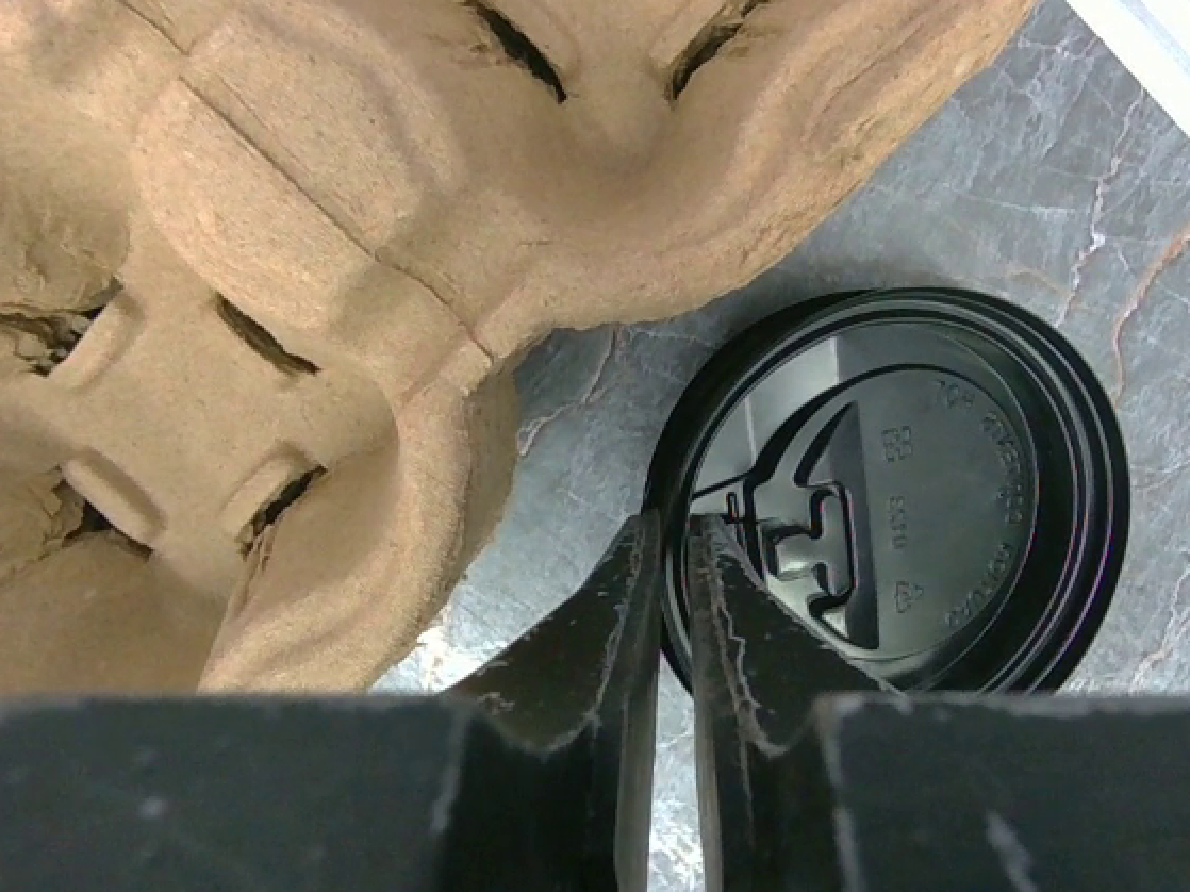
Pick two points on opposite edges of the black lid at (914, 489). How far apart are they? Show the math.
True size ≈ 9.3 cm
Edge pixels: (648, 489), (1127, 489)
Apparent size = 1127 − 648 = 479 px
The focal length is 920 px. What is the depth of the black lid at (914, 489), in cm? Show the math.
Distance from the camera = focal length × true size ÷ apparent size = 920 × 9.3 ÷ 479 = 17.9 cm
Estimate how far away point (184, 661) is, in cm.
15.2
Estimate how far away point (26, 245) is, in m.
0.138
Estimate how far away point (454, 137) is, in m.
0.115
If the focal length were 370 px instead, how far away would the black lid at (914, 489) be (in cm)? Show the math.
Distance from the camera = focal length × true size ÷ apparent size = 370 × 9.3 ÷ 479 = 7.2 cm
